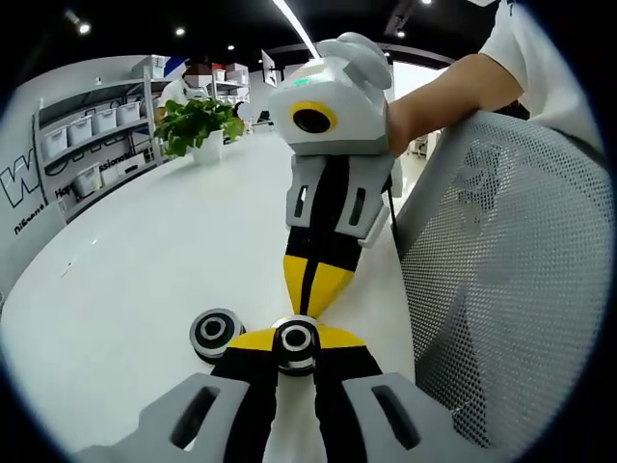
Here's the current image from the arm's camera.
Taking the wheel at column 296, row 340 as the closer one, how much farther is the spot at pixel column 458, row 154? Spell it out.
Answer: Forty-five millimetres.
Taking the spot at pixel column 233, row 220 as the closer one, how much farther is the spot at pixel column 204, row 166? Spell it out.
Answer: Three hundred eighty-six millimetres.
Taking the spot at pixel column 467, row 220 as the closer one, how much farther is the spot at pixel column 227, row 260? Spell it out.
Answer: Seventy-one millimetres.
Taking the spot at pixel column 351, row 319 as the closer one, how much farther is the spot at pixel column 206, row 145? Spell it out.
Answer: Five hundred thirteen millimetres.
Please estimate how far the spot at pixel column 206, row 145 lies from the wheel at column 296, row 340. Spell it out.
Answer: Seven hundred seventy-three millimetres.
